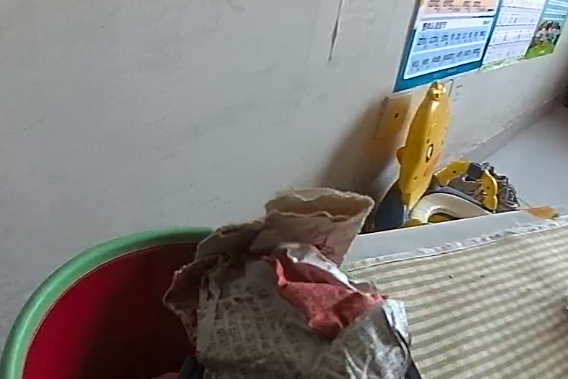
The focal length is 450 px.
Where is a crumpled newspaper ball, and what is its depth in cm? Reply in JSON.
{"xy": [297, 335], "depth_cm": 9.9}
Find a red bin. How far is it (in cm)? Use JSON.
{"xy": [66, 335], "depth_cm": 27.5}
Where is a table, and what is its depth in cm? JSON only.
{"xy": [506, 321], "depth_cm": 33.7}
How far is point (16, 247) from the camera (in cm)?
38.1
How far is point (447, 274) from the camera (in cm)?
36.4
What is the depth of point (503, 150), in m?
1.53
